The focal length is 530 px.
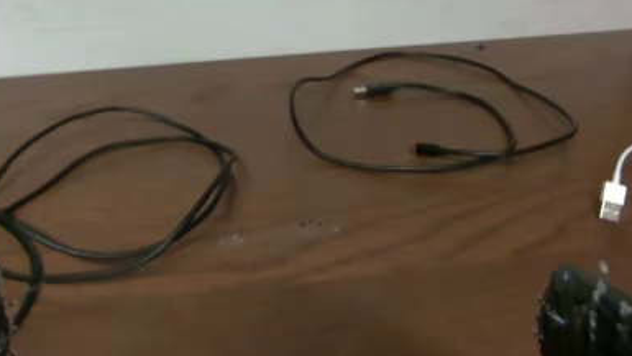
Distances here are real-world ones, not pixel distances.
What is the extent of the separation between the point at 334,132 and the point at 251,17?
0.198 m

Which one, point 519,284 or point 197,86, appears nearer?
point 519,284

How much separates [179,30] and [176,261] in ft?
1.074

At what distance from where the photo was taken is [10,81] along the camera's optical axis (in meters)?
0.555

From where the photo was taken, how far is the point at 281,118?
49.6cm

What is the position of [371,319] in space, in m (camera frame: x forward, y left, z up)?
(0.310, -0.030, -0.078)

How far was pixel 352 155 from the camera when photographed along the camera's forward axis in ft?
1.471

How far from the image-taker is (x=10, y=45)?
0.542m

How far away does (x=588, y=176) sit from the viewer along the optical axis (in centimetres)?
42.9

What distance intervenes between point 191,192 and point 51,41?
11.62 inches

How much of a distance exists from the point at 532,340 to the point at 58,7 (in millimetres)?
525

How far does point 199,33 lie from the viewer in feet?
1.916

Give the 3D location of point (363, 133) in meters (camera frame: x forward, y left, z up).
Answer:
(0.476, -0.041, 0.040)

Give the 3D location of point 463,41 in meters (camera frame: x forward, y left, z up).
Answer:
(0.658, -0.179, 0.167)

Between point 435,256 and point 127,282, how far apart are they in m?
0.194

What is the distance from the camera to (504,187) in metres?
0.414

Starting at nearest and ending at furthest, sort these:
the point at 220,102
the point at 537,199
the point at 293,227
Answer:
the point at 293,227, the point at 537,199, the point at 220,102

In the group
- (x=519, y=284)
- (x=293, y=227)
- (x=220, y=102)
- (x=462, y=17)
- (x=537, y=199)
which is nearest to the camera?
(x=519, y=284)

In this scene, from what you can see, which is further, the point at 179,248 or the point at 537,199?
the point at 537,199

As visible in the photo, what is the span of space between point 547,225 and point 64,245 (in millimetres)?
326

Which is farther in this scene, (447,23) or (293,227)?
(447,23)

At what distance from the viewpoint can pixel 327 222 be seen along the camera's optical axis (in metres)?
0.376

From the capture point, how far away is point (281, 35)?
60.7cm
